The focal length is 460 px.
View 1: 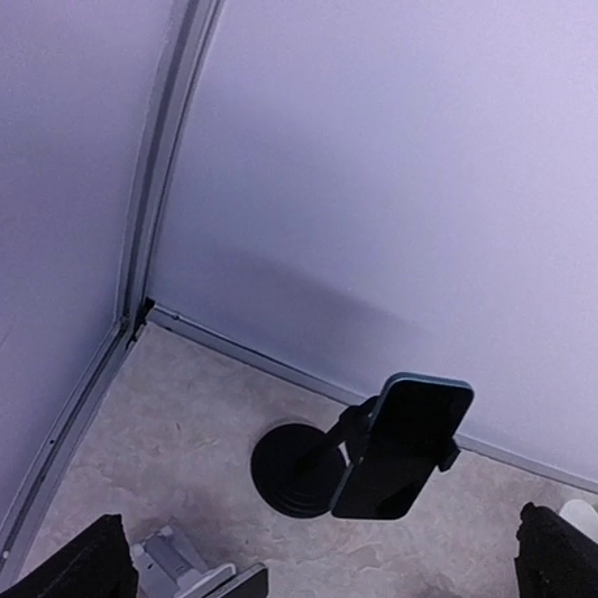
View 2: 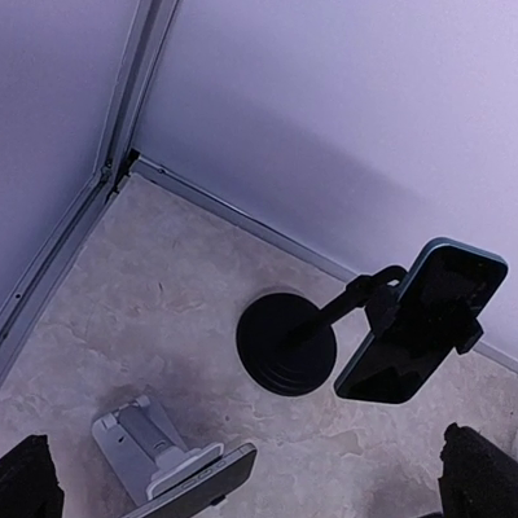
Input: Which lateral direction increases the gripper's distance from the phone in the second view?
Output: left
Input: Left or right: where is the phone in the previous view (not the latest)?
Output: right
